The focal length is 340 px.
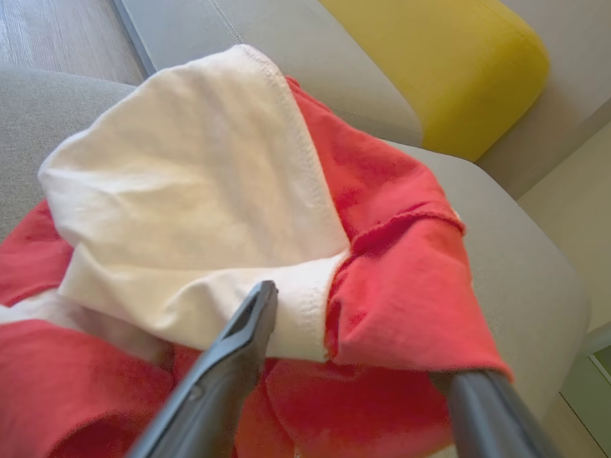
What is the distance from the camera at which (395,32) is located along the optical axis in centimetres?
86.8

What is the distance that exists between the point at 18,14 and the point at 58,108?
35.30 inches

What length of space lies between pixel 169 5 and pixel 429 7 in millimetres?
592

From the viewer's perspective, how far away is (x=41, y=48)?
0.833 meters

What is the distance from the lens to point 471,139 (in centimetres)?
86.9

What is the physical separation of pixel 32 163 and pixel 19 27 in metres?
0.900

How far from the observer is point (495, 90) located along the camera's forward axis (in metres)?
0.759

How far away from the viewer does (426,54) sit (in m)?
0.817

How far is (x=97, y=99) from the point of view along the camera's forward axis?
11.58 inches

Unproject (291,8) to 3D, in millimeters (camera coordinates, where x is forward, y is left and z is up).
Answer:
(765, 31, 491)

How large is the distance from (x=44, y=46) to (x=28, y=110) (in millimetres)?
790

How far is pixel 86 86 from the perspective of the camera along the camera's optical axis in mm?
304

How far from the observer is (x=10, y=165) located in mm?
221

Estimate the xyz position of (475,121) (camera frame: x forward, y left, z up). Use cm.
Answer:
(82.4, -43.1, 27.2)

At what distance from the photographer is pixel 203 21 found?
662 millimetres

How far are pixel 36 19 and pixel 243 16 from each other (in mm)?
626

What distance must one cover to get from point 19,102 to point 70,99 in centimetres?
3.2

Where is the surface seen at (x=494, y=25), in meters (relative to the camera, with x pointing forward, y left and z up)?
(0.719, -0.422, 0.458)
